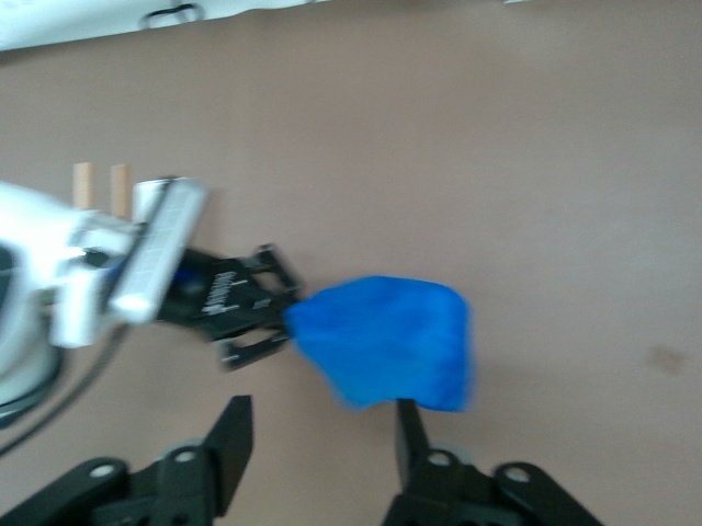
For the fingertips to be even with the blue towel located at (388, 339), the arm must advance 22.4 centimeters.
Taken left-right from the claw, the blue towel is located 4.5 centimeters right.
